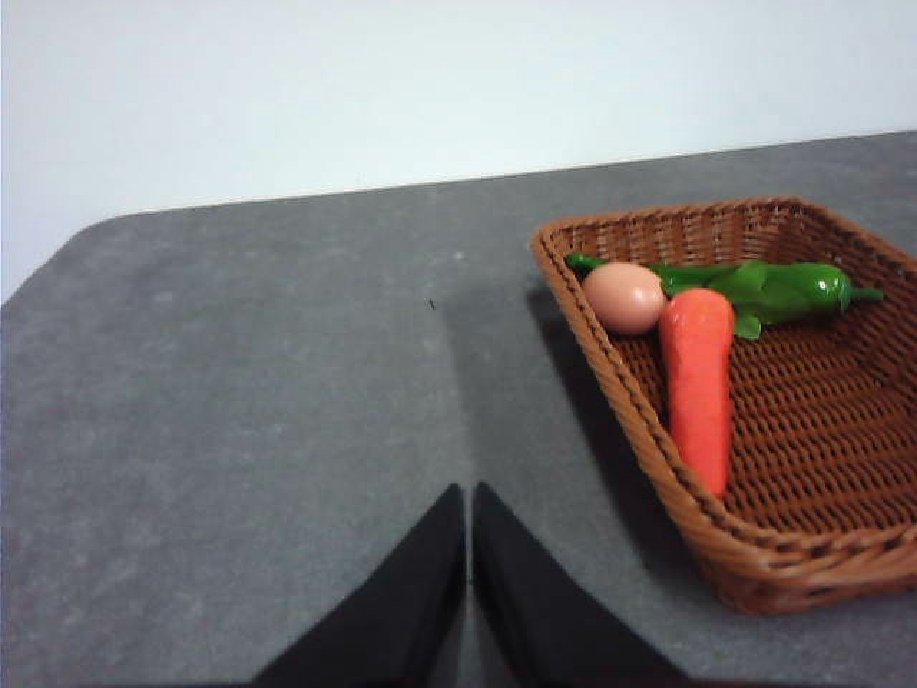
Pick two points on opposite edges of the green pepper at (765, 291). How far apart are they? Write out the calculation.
Physical size ≈ 3.6 cm
Opposite edges: (765, 263), (767, 325)
Size in the image = √((767 − 765)² + (325 − 263)²) = 62 px
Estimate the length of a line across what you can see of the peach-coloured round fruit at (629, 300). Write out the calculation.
Physical size ≈ 5.0 cm
Opposite edges: (606, 262), (648, 330)
Size in the image = √((648 − 606)² + (330 − 262)²) = 80 px
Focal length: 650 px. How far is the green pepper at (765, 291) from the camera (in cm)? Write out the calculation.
Distance from the camera = focal length × physical size ÷ size in the image = 650 × 3.6 ÷ 62 = 37.7 cm
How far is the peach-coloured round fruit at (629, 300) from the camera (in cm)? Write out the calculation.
Distance from the camera = focal length × physical size ÷ size in the image = 650 × 5.0 ÷ 80 = 40.6 cm
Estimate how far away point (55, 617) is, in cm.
26.9
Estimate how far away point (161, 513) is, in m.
0.317
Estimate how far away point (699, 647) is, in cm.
24.1
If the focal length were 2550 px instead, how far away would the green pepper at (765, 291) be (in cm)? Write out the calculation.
Distance from the camera = focal length × physical size ÷ size in the image = 2550 × 3.6 ÷ 62 = 148.1 cm
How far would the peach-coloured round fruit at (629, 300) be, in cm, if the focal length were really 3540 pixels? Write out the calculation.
Distance from the camera = focal length × physical size ÷ size in the image = 3540 × 5.0 ÷ 80 = 221.2 cm
